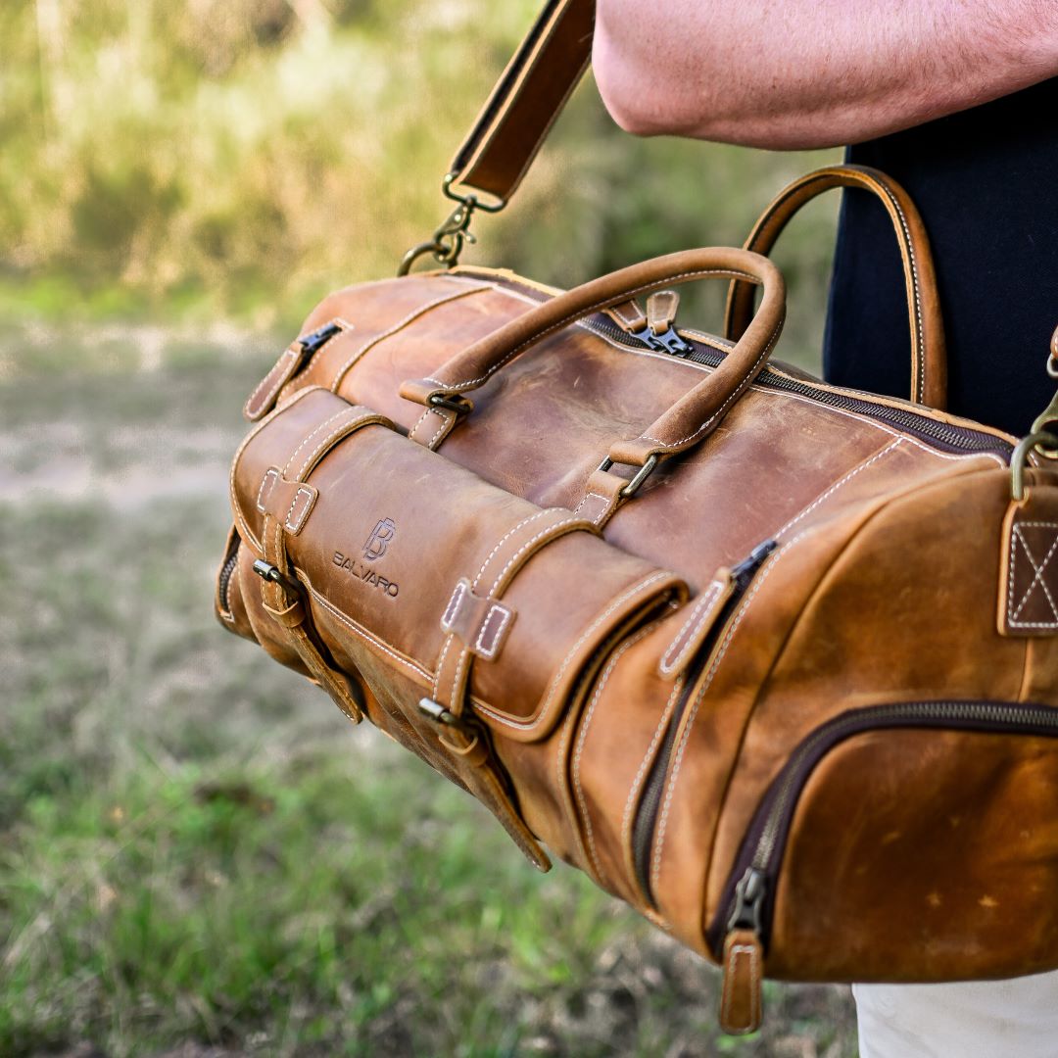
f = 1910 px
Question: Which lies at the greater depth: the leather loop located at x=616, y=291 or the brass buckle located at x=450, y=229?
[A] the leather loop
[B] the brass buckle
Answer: [B]

